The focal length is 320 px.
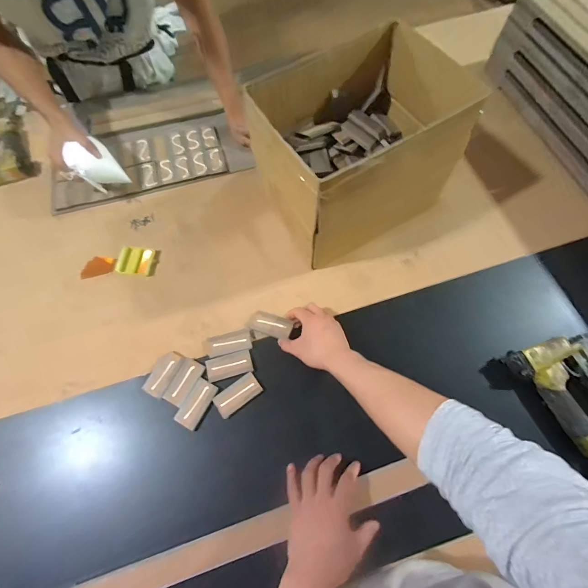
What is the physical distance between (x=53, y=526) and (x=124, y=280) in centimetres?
43.5

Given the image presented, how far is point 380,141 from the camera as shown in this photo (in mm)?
650

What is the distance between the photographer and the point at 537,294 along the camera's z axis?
60.2cm

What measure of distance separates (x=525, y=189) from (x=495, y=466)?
76.2 centimetres

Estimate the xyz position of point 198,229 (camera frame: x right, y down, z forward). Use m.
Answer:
(-0.208, -0.138, 0.689)

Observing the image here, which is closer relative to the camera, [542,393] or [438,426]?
[438,426]

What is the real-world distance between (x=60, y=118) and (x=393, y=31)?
689 mm

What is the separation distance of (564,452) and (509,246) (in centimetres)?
36.0

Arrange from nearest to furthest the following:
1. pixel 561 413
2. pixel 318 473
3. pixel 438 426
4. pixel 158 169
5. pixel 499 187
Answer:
pixel 438 426, pixel 318 473, pixel 561 413, pixel 158 169, pixel 499 187

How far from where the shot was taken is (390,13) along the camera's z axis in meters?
1.691

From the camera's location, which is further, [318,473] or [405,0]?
[405,0]

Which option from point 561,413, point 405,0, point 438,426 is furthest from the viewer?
point 405,0

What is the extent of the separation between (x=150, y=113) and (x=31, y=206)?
1.211ft

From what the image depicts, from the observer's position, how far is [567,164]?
0.716 m

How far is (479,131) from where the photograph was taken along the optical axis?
803 millimetres

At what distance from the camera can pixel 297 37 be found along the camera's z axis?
1.926m

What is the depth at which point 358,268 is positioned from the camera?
2.129ft

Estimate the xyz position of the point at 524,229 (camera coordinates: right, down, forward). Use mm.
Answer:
(589, -164, 843)

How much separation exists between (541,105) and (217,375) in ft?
3.016

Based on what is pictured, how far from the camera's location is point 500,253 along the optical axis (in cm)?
62.2

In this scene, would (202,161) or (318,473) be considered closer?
(318,473)

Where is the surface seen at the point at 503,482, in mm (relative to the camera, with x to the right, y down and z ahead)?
(173, 156, 268)

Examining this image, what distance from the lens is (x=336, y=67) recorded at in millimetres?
584
